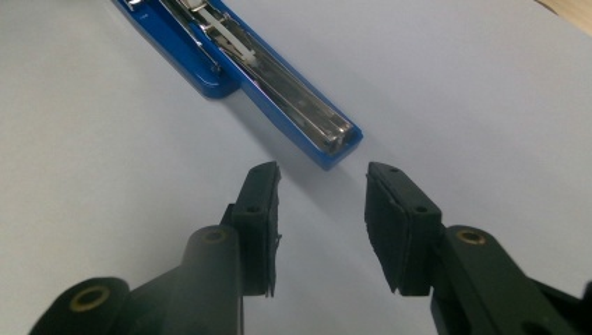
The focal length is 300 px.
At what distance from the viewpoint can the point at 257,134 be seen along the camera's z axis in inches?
7.05

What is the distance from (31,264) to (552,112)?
0.312 metres

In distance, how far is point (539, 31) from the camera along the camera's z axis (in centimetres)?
23.1

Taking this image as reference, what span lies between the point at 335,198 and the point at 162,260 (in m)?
0.093

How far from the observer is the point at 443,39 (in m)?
0.221

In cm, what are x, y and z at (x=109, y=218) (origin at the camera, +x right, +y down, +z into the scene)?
(-9.5, 2.6, 15.4)

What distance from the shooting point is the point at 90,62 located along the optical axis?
7.54 inches

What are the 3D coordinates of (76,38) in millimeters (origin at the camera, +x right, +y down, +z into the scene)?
(-145, -85, 199)

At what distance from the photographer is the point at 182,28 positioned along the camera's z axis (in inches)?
7.22

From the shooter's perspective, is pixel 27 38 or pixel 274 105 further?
pixel 27 38

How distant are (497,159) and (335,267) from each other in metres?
0.120

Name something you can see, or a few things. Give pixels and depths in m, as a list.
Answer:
- stapler (307, 117): 0.143 m

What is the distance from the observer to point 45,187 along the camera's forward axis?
0.517ft

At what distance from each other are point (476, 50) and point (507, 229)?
0.131m

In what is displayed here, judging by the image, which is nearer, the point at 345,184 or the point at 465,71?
the point at 345,184

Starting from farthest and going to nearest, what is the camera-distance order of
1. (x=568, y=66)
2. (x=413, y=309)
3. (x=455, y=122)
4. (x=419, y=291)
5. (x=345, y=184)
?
1. (x=568, y=66)
2. (x=455, y=122)
3. (x=345, y=184)
4. (x=413, y=309)
5. (x=419, y=291)

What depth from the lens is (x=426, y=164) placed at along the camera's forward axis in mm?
179

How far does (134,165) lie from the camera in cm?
16.6
